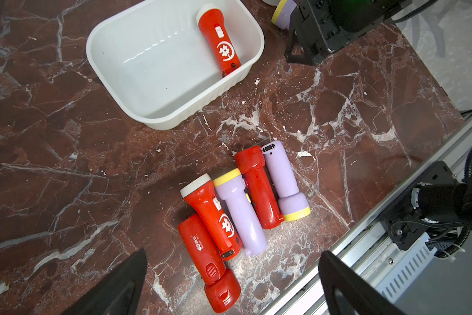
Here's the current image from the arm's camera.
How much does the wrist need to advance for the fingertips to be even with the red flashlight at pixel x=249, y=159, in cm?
Approximately 18.4 cm.
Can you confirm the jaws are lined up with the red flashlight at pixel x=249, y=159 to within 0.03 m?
No.
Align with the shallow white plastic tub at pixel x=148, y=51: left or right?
Left.
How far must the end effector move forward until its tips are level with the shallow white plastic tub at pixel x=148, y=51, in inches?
Approximately 11.9 in.
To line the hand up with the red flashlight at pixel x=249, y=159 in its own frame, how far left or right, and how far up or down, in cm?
Right by 2.8 cm, then down by 3.7 cm.
